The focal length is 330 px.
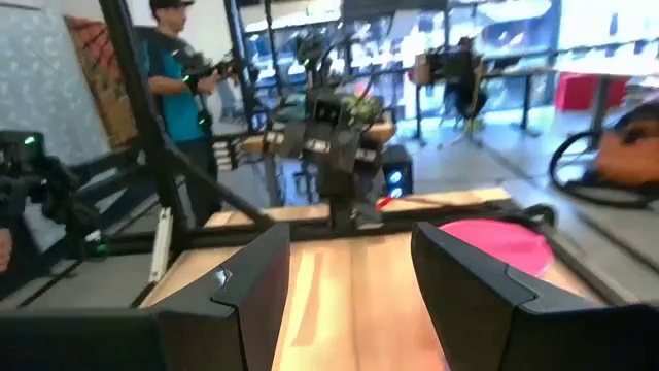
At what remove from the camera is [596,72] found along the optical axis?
2634 mm

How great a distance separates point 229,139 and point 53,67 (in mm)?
1719

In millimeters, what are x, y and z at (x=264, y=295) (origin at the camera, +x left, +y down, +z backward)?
(14, 24, -73)

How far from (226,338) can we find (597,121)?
4.088m

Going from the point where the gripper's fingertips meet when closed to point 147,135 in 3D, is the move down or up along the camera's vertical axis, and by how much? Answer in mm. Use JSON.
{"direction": "up", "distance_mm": 114}

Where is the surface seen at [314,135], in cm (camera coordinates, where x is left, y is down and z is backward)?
(2.0, -7.7, -52.7)

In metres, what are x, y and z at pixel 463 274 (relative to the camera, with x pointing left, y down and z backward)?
(-0.031, 0.020, -0.076)

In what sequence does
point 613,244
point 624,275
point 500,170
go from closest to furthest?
1. point 624,275
2. point 613,244
3. point 500,170

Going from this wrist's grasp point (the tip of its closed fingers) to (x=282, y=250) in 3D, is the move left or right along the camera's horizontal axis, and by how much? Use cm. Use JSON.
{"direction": "left", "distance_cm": 2.2}

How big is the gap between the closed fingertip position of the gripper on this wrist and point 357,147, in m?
0.420

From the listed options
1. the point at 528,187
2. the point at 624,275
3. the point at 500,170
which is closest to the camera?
the point at 624,275

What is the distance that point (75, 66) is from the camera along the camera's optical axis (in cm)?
272.1

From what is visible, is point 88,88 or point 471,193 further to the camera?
point 88,88

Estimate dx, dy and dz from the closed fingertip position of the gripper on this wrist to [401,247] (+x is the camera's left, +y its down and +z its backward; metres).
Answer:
(-0.135, 0.106, -0.554)

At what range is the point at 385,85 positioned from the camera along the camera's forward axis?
4.818m

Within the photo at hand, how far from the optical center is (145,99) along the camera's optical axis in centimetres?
62.8

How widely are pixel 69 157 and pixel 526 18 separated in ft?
17.903

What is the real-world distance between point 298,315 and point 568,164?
353.2 centimetres

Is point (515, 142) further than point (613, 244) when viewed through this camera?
Yes

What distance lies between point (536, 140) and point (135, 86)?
447.2 centimetres

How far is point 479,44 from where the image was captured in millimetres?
4639

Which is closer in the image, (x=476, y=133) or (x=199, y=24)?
(x=199, y=24)

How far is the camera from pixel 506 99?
15.347ft

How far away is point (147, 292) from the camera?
62.8 cm

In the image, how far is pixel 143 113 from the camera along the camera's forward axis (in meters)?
0.637

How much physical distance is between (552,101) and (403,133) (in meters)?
2.185

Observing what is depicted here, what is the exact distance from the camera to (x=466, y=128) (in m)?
4.535
